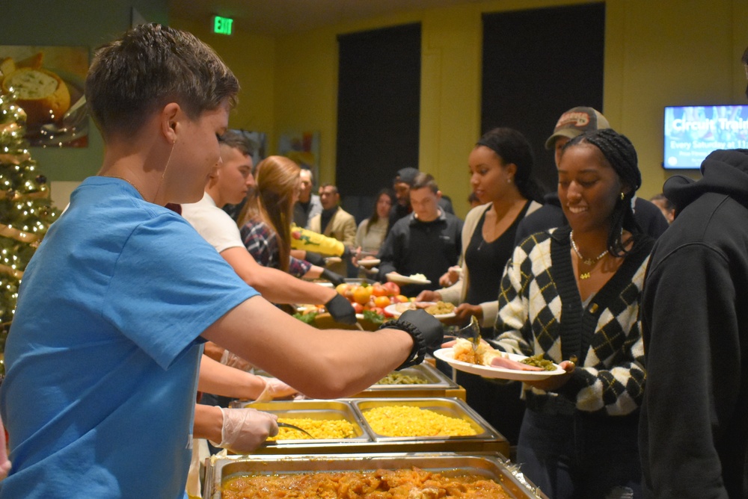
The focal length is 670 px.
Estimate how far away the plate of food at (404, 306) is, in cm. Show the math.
Endpoints: (384, 310), (454, 310)
True size ≈ 34.1 cm
Apparent size = 454 - 384 = 70 px
Distance from the camera = focal length · true size / apparent size = 670 · 34.1 / 70 = 326.4 cm
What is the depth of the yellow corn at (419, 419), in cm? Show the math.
Endpoints: (367, 422), (469, 422)
True size ≈ 32.1 cm
Apparent size = 469 - 367 = 102 px
Distance from the camera = focal length · true size / apparent size = 670 · 32.1 / 102 = 210.9 cm
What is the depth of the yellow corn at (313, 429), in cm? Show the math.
Endpoints: (279, 429), (355, 429)
True size ≈ 23.5 cm
Apparent size = 355 - 279 = 76 px
Distance from the camera = focal length · true size / apparent size = 670 · 23.5 / 76 = 207.2 cm
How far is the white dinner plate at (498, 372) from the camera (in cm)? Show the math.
Endpoints: (436, 358), (563, 370)
True size ≈ 31.9 cm
Apparent size = √((563 - 436)² + (370 - 358)²) = 128 px
Distance from the camera = focal length · true size / apparent size = 670 · 31.9 / 128 = 167.0 cm
